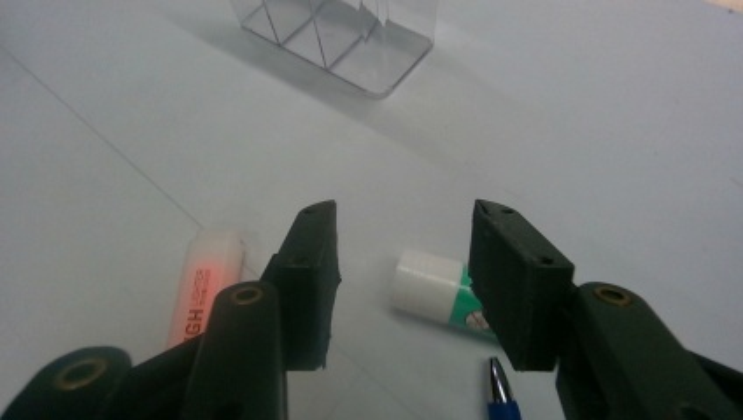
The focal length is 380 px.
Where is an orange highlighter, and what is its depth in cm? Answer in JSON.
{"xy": [204, 289], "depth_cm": 16.5}
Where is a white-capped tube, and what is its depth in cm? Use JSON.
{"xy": [433, 291], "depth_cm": 15.0}
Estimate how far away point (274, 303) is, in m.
0.066
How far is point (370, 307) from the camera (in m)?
0.170
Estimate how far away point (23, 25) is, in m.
0.278
